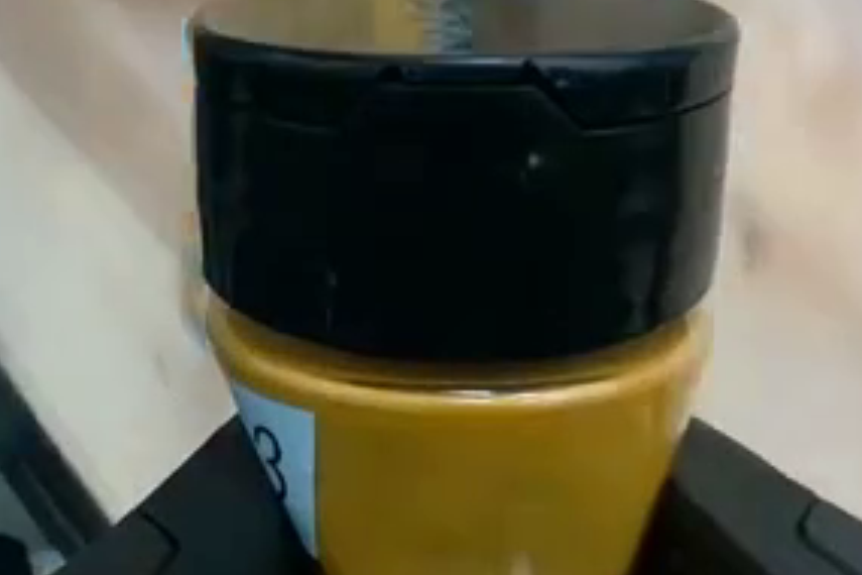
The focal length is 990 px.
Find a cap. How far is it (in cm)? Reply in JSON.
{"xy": [458, 119], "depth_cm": 6.2}
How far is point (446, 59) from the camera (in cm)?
6.2
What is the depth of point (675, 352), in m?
0.073
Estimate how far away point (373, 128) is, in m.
0.063
